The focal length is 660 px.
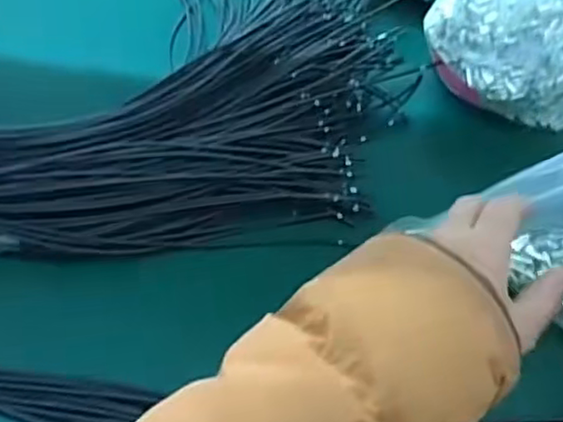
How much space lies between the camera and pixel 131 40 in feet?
3.073

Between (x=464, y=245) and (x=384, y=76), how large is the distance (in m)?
0.400

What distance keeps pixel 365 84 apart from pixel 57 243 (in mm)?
347

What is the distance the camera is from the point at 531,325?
1.172ft

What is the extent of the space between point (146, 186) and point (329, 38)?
276mm

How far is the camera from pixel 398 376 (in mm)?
304

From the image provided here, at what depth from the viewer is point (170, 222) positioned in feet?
1.983

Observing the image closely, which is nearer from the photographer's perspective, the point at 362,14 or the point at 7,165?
the point at 7,165

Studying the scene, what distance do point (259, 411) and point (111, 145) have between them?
15.00 inches

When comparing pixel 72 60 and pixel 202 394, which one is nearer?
pixel 202 394

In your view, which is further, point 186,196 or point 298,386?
point 186,196

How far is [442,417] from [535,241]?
0.234 meters

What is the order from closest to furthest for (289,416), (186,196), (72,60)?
(289,416)
(186,196)
(72,60)

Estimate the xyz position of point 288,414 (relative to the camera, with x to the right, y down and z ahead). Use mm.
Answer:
(4, 88, 295)

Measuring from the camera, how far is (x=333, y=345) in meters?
0.321

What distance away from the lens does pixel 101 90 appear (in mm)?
915

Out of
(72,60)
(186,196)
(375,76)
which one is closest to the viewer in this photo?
(186,196)

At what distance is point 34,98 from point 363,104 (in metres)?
0.453

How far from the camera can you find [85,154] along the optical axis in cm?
60.8

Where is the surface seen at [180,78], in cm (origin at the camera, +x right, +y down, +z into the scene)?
(-10.4, -13.7, 68.5)

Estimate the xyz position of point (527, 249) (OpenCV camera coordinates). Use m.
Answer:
(0.188, 0.029, 0.498)

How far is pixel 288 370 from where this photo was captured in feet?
1.002

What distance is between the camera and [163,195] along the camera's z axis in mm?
597
